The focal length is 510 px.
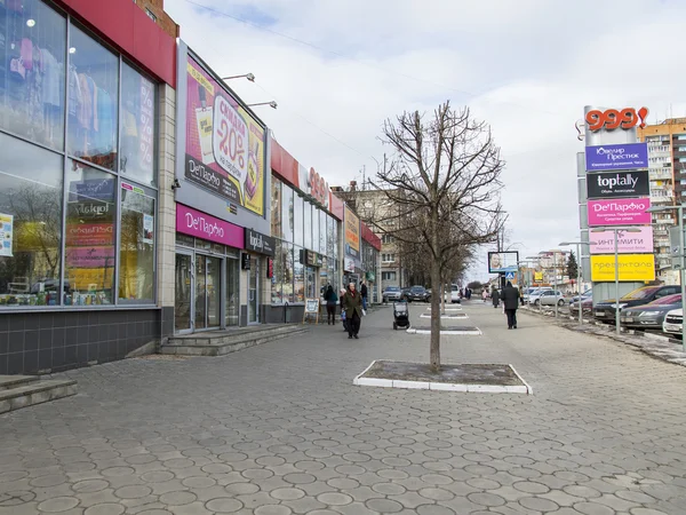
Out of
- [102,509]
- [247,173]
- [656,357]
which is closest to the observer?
[102,509]

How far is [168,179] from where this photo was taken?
473 inches

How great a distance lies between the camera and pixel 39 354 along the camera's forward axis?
8.16 meters

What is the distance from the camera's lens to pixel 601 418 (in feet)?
20.3

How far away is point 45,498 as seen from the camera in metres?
3.49

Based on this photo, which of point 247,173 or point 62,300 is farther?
point 247,173

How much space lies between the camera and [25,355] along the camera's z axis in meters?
7.88

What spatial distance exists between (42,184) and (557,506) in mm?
8659

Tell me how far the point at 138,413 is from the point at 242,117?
1241 cm

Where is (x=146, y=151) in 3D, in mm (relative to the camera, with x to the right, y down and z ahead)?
(-4414, -2381, 11578)

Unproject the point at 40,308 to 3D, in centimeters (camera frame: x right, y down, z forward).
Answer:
(-483, 81, 821)

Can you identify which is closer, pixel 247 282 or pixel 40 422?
pixel 40 422

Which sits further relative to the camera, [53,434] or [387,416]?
[387,416]

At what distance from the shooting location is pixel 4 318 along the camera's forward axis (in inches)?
296

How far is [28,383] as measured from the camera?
6758mm

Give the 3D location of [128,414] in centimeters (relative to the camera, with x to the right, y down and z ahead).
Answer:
(-247, 181, 593)

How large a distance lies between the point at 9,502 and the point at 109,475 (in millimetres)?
675

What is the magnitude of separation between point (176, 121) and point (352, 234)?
912 inches

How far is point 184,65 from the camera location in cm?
1274

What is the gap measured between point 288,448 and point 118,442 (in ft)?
5.30

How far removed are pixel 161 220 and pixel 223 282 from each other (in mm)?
3964

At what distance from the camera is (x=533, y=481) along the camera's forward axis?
3992mm

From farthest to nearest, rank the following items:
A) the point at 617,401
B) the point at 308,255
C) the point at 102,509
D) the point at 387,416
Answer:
1. the point at 308,255
2. the point at 617,401
3. the point at 387,416
4. the point at 102,509
